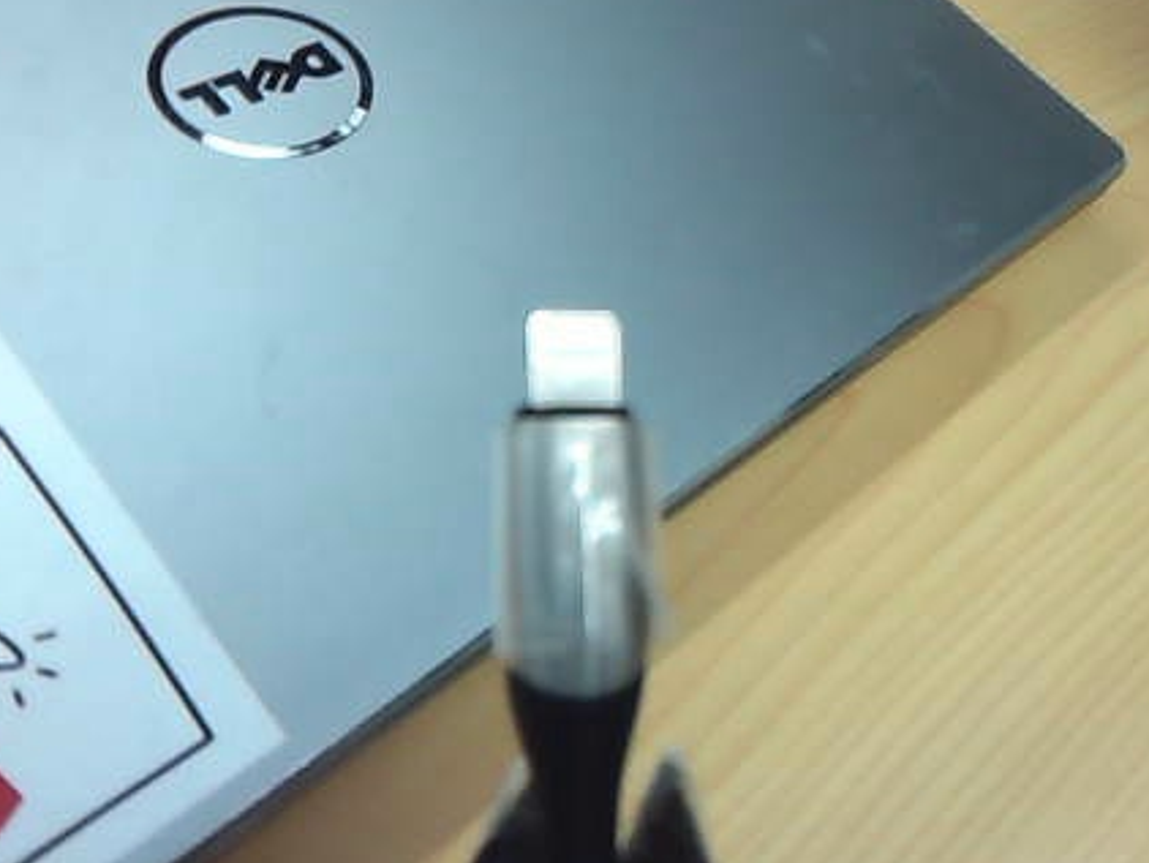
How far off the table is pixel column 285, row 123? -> 21 mm
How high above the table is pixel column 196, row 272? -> 21 mm
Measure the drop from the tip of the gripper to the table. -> 104 mm
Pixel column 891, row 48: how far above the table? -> 21 mm
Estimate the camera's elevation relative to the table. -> 201 mm
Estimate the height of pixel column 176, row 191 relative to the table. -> 21 mm
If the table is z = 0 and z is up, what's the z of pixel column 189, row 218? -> 21 mm
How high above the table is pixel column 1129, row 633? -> 0 mm
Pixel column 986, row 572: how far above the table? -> 0 mm
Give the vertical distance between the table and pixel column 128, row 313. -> 20 mm
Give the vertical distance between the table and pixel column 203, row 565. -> 20 mm
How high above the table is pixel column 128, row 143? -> 21 mm
